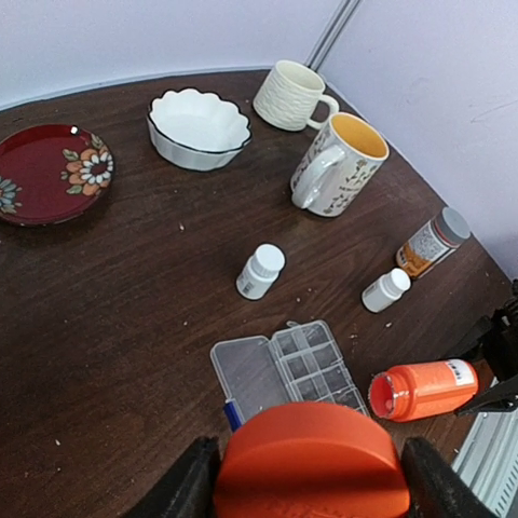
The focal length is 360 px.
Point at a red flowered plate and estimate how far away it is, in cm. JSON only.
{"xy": [51, 169], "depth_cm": 32.9}
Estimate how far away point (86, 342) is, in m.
0.272
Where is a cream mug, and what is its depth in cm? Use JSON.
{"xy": [348, 150], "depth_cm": 40.0}
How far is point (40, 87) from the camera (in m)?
0.384
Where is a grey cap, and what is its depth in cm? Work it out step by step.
Pixel: (453, 227)
Edges: (441, 211), (463, 241)
Apparent size = √((463 − 441)² + (241 − 211)²) = 37 px
Actual size ≈ 4.7 cm
Depth = focal length × actual size / apparent size = 360 × 4.7 / 37 = 45.7 cm
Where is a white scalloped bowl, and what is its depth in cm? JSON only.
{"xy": [200, 130], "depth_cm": 47.1}
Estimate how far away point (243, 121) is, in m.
0.466
